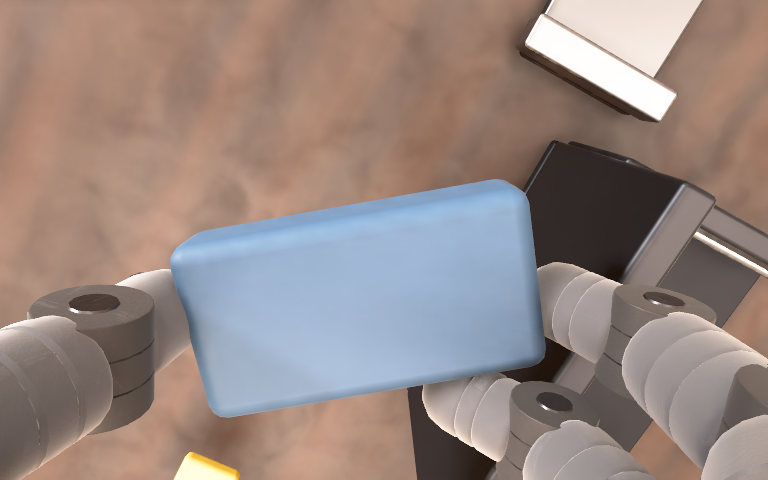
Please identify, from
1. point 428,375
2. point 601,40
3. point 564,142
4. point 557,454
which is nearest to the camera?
point 557,454

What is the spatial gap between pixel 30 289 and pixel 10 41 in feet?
0.395

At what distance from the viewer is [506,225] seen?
0.431 feet

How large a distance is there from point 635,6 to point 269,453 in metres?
0.292

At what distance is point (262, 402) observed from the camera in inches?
5.56

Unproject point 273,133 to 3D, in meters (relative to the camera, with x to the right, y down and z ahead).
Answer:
(-0.053, -0.051, 0.263)

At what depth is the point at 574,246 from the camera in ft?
0.636

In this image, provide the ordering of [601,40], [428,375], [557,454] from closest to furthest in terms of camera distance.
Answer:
[557,454] < [428,375] < [601,40]

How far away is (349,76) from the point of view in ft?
0.843

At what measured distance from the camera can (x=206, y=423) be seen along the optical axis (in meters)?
0.306

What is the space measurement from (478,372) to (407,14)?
17.5 cm

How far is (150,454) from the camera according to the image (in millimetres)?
311

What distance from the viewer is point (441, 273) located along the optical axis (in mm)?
134

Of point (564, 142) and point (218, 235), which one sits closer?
point (218, 235)

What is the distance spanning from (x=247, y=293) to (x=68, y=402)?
0.045 metres

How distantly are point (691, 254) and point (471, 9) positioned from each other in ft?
0.531

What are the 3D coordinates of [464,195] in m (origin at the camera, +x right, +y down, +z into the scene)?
(0.020, -0.011, 0.134)

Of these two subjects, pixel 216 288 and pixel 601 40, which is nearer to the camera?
pixel 216 288

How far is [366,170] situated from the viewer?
10.60 inches

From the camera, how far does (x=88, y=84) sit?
0.256 m

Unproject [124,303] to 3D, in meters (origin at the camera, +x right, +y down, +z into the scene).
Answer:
(-0.057, 0.014, 0.121)

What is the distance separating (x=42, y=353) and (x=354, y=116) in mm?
187
